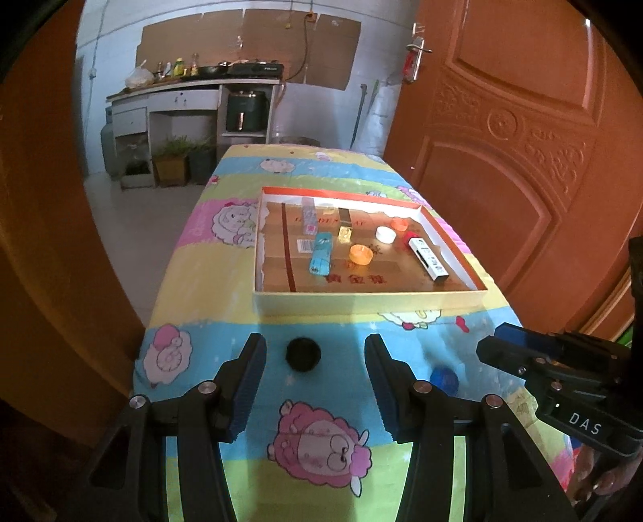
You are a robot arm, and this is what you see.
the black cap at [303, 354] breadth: 1.3in
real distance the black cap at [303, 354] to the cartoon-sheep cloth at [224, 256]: 6.3in
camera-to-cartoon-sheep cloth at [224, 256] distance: 11.5in
